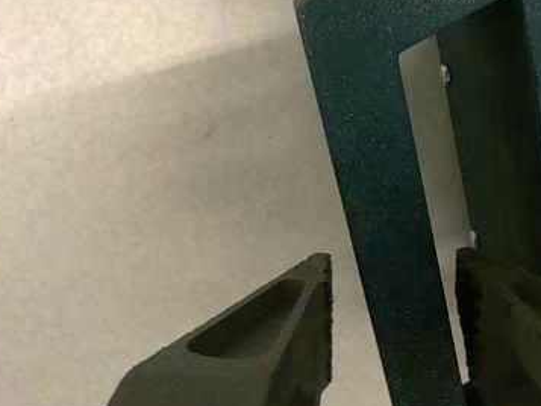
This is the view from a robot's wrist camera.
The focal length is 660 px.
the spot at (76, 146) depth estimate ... 0.205 meters
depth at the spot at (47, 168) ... 0.207 meters
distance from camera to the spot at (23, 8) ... 0.190 meters
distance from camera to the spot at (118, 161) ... 0.206 meters
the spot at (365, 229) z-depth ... 0.116 meters
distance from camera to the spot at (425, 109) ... 0.198 meters
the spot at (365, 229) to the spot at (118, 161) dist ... 0.111 meters
